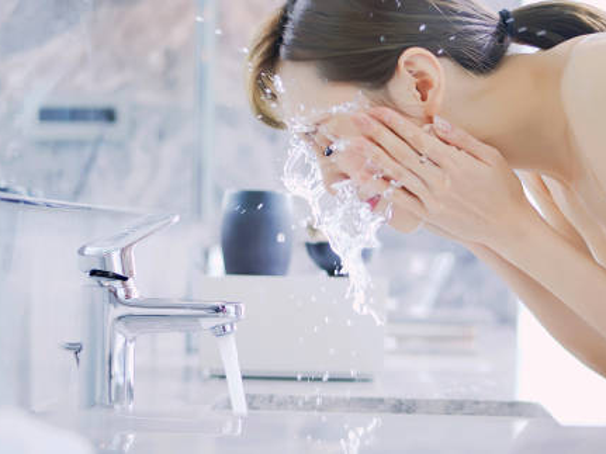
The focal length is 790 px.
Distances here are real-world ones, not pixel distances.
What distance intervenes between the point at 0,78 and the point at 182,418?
411mm

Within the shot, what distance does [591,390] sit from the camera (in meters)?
1.23

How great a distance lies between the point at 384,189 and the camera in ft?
3.03

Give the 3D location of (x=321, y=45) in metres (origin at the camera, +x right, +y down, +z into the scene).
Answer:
(0.02, -0.21, 0.89)

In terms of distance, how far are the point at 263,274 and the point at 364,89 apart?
1.58 ft

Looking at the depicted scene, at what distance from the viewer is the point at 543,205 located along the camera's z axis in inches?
48.3

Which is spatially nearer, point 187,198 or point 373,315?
point 373,315

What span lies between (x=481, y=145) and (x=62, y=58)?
0.54 meters

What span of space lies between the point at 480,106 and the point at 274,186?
42.8 inches

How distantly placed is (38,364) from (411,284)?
5.22 ft

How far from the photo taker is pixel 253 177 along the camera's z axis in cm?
205

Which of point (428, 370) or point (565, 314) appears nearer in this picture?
point (565, 314)

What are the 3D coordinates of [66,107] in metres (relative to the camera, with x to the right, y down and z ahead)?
(-0.31, -0.16, 1.06)

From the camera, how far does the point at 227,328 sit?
0.86m

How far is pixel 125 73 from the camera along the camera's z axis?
1.39 metres

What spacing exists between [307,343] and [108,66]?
0.54 metres

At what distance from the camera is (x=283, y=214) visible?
1335 mm

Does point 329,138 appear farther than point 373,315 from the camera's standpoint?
No

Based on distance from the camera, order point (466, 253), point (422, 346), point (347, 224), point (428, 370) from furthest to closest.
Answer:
point (466, 253), point (422, 346), point (428, 370), point (347, 224)

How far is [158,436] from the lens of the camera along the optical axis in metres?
0.79

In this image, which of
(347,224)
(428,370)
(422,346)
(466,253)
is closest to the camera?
(347,224)

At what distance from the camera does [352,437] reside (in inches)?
32.0

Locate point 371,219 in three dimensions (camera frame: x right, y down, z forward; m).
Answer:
(0.09, -0.01, 1.05)
